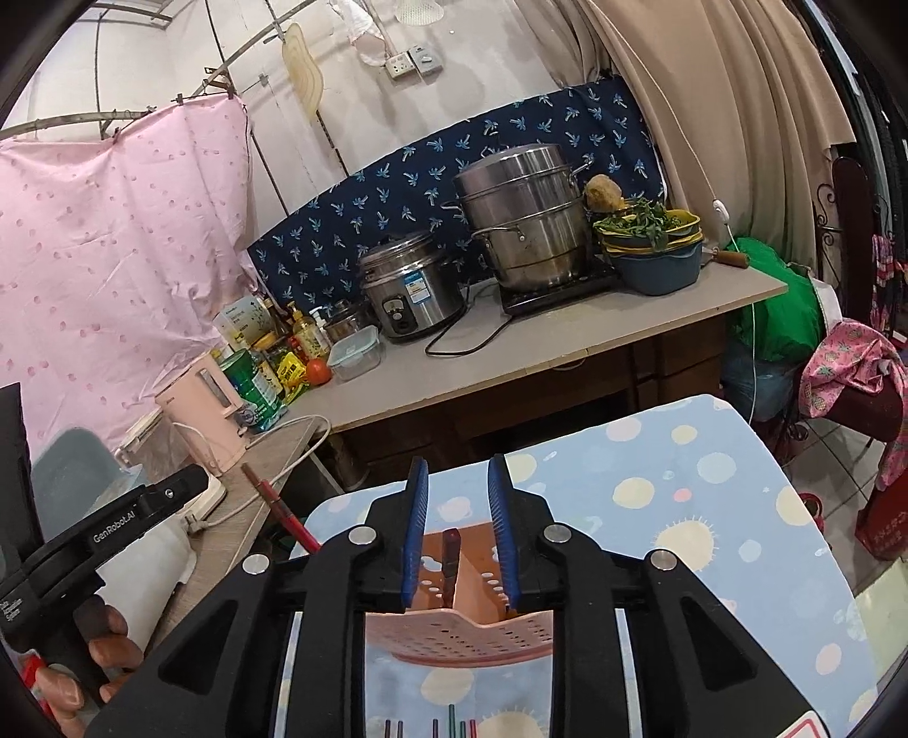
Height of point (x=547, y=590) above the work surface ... 26.3 centimetres.
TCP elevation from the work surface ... 24.3 centimetres.
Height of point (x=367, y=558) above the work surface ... 27.7 centimetres.
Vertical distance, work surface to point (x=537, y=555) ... 26.2 centimetres.
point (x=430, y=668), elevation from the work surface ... 0.0 centimetres.
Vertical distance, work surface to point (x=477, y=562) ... 10.0 centimetres.
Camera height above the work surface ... 33.7 centimetres.
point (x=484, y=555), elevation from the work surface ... 10.7 centimetres.
